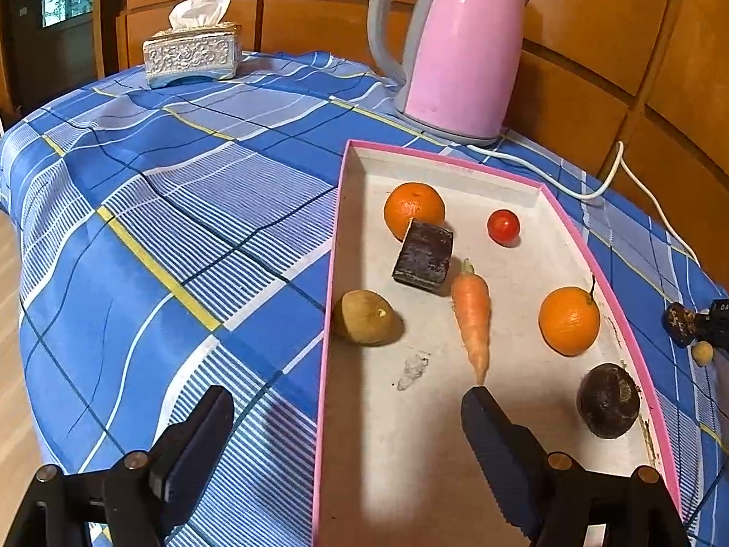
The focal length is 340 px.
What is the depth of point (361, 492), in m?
0.119
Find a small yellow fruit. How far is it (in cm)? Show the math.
Position in the image: (363, 315)
Edges: (333, 313), (394, 321)
Size in pixels = sqrt((394 - 333)**2 + (321 - 313)**2) = 62 px
Actual size ~ 2.8 cm
Distance from the camera = focal length * actual size / size in pixels = 340 * 2.8 / 62 = 15.4 cm
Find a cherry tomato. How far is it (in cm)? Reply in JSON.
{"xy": [503, 224], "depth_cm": 22.7}
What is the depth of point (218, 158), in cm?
27.9
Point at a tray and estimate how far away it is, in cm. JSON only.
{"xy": [412, 540], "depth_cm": 10.7}
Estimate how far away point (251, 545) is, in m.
0.122
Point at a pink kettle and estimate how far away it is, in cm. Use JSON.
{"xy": [456, 75], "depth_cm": 30.6}
